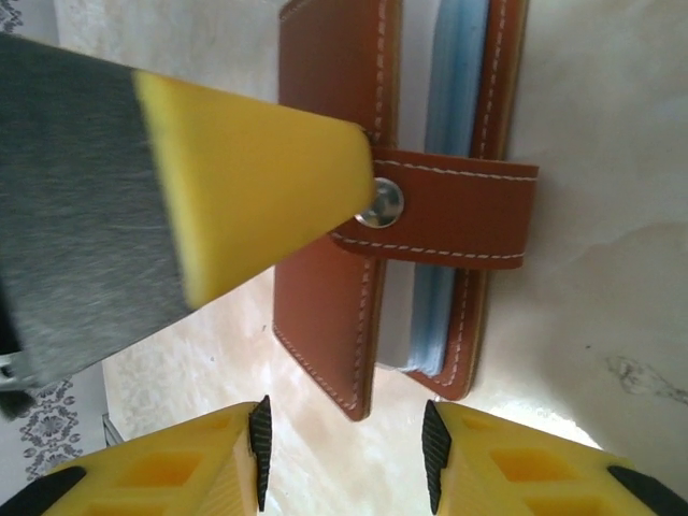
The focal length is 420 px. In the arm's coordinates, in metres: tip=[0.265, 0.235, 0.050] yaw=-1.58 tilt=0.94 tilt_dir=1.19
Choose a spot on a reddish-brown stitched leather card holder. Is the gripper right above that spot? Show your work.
Reddish-brown stitched leather card holder: at (464, 220)
Where the gripper would land: (441, 382)
Offset right in the picture ~ 0.018 m
Offset up in the picture ~ 0.045 m
Picture right, in the arm's axes = (cos(yaw), sin(yaw)) = (cos(-1.58), sin(-1.58)) = (-0.009, -1.000)
Picture up, in the arm's axes = (-sin(yaw), cos(yaw)) = (1.000, -0.009)
Move = offset right * picture right + offset up * picture up = 0.018 * (-0.009, -1.000) + 0.045 * (1.000, -0.009) = (0.045, -0.018) m
Goal = tip + move = (0.265, 0.235) + (0.045, -0.018) = (0.310, 0.217) m
Distance to move = sqrt(0.045**2 + (-0.018)**2) = 0.048 m
Lined up (within 0.02 m)? 0.048 >= 0.02, so no
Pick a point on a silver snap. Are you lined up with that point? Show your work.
Silver snap: at (385, 210)
Where the gripper would land: (441, 382)
Offset right in the picture ~ 0.009 m (measured parallel to the ground, though from here the point appears left of the landing spot)
Offset up in the picture ~ 0.047 m
Picture right, in the arm's axes = (cos(yaw), sin(yaw)) = (cos(-1.58), sin(-1.58)) = (-0.009, -1.000)
Picture up, in the arm's axes = (-sin(yaw), cos(yaw)) = (1.000, -0.009)
Move = offset right * picture right + offset up * picture up = 0.009 * (-0.009, -1.000) + 0.047 * (1.000, -0.009) = (0.047, -0.009) m
Goal = tip + move = (0.265, 0.235) + (0.047, -0.009) = (0.312, 0.226) m
Distance to move = sqrt(0.047**2 + (-0.009)**2) = 0.048 m
Lined up (within 0.02 m)? 0.048 >= 0.02, so no
